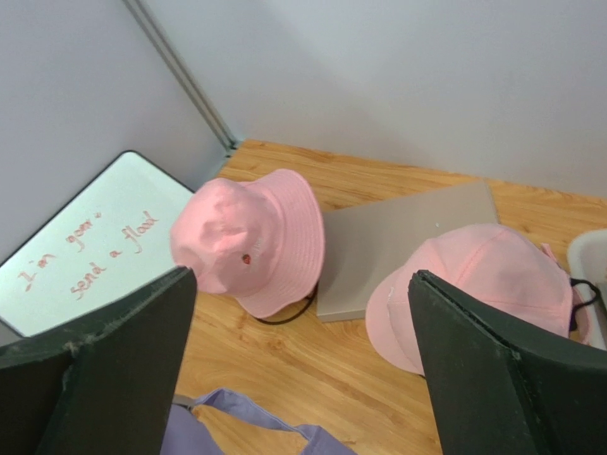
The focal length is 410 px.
Q1. Depth estimate for the point at [465, 325], please. Measure in centimeters.
A1. around 9.3 centimetres

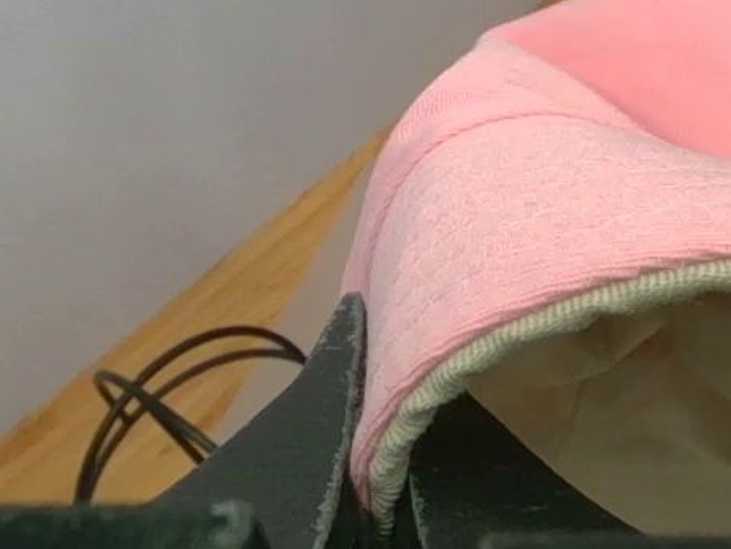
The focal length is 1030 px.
Q2. Depth estimate for the point at [32, 378], please. Measure in centimeters.
A2. around 81.7 centimetres

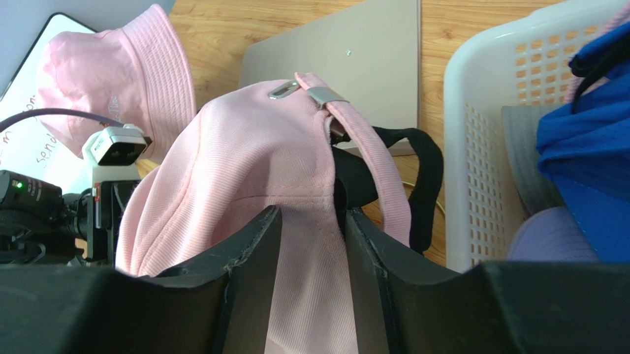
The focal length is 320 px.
Q3. Depth estimate for the point at [57, 127], please. Measure in centimeters.
A3. around 39.7 centimetres

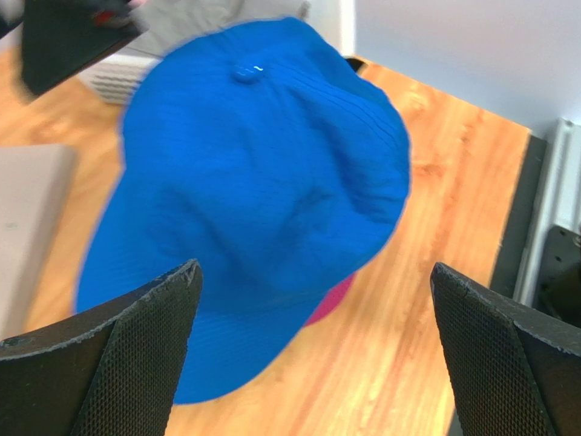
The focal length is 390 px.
Q4. Depth estimate for the point at [119, 396], please. Measure in centimeters.
A4. around 9.1 centimetres

